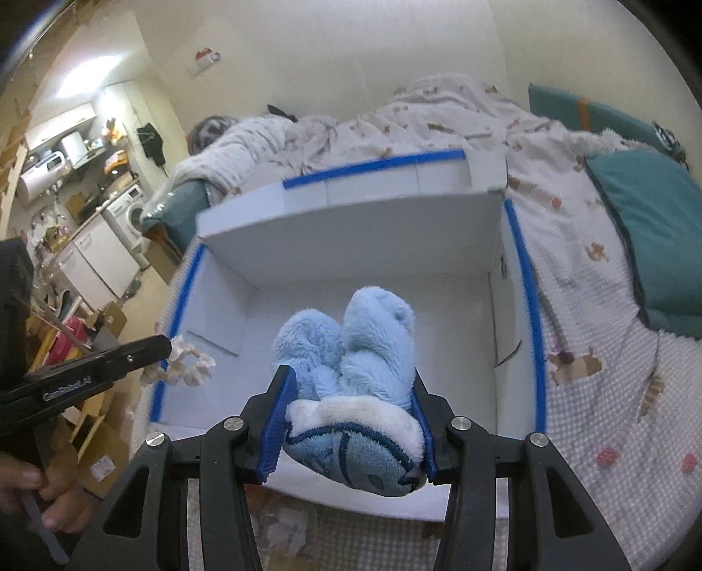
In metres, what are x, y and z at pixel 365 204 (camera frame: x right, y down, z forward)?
(0.015, -0.087, 0.224)

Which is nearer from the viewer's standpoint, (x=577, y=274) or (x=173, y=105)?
(x=577, y=274)

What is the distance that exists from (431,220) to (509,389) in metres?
0.17

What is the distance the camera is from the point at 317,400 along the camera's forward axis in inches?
4.11

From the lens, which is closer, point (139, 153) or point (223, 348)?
point (223, 348)

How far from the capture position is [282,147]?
1048 millimetres

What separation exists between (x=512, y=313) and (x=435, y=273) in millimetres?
114

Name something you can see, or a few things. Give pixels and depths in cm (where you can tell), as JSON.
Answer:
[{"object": "teal pillow", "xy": [650, 229]}, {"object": "fluffy light blue plush toy", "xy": [351, 347], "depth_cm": 11.5}]

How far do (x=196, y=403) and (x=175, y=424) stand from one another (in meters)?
0.04

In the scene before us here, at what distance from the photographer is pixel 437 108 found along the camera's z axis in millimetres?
856

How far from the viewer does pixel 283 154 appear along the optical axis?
3.123 ft

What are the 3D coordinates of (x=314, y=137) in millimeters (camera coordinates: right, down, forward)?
(-153, -750, 1044)

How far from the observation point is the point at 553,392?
21.3 centimetres

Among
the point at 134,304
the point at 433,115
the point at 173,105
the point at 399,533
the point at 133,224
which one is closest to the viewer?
the point at 399,533

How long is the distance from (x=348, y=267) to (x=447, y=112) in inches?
39.21

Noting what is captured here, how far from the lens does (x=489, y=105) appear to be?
0.80 metres

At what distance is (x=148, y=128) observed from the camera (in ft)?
6.54

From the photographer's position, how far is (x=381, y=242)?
0.27 metres
